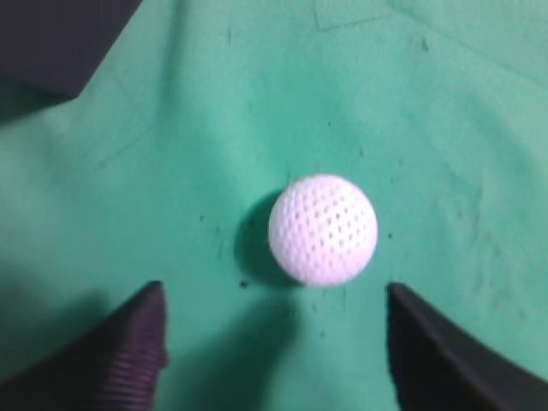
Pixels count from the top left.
Q: After turning the picture upside down, would the cube at (60, 38) end up nearer the bottom edge than the ball at (323, 228)?
A. no B. yes
A: B
Q: If the ball at (323, 228) were nudged slightly to the right from the camera's view, would the ball at (323, 228) and the cube at (60, 38) end up closer together or further apart?
A. further apart B. closer together
A: A
Q: Going to the ball at (323, 228) after the cube at (60, 38), would the gripper head left or right?
A. left B. right
A: B
Q: If a waterline drawn on the image rose steadily from its bottom edge, which of the ball at (323, 228) or the cube at (60, 38) would it reach first?
A. the ball B. the cube
A: A
